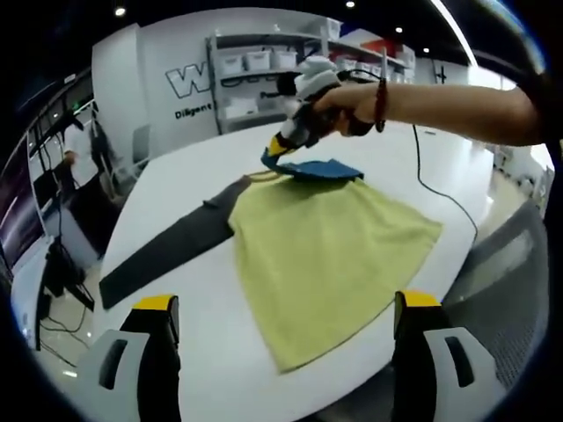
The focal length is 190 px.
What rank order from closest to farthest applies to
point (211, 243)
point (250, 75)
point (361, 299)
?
1. point (361, 299)
2. point (211, 243)
3. point (250, 75)

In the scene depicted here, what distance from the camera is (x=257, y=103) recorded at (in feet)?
8.03

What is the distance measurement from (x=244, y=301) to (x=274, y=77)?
304.7 cm

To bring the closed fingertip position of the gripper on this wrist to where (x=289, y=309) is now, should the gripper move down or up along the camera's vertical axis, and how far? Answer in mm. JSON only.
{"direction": "down", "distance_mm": 69}

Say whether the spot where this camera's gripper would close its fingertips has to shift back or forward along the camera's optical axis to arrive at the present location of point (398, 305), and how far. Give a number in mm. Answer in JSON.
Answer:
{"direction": "back", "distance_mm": 42}

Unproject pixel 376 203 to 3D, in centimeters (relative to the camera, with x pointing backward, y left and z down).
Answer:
(-36.0, -19.3, -1.5)

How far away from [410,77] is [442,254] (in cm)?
513.4

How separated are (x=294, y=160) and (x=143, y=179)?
0.64m

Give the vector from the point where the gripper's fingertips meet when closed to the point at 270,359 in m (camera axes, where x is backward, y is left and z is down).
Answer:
(-0.031, 0.013, 0.111)

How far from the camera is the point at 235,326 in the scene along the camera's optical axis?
19.0 cm

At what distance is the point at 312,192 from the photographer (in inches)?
15.90

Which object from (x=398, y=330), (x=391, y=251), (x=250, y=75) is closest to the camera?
(x=398, y=330)

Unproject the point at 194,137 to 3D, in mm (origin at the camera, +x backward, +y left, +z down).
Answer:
(-2262, 1266, -1028)

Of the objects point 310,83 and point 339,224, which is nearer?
point 310,83

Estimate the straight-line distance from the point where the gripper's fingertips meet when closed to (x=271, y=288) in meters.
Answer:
0.12

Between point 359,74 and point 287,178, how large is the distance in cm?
309.2

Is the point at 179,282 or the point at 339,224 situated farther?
the point at 339,224

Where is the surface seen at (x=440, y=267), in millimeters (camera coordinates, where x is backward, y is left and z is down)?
(-212, -249, 91)

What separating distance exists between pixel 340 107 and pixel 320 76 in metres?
0.06

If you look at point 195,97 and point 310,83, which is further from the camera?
point 195,97

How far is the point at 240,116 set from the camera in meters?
1.91

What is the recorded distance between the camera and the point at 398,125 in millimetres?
1089

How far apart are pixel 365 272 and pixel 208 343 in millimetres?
227

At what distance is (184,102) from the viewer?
193.7cm

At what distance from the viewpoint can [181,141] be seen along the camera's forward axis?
2185mm

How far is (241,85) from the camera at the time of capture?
2.19 metres

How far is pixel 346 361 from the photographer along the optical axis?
0.471ft
